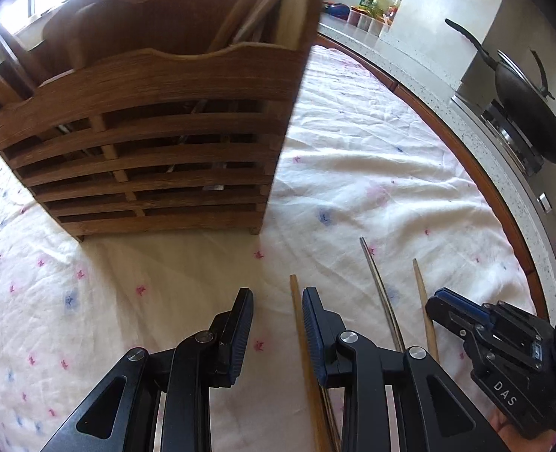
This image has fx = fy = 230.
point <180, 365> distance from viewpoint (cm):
6.1
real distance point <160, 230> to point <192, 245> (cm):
2.6
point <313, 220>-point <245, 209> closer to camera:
point <245, 209>
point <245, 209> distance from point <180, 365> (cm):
8.9
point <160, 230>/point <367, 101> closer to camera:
point <160, 230>
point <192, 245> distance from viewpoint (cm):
13.9
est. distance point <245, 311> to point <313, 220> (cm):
8.7
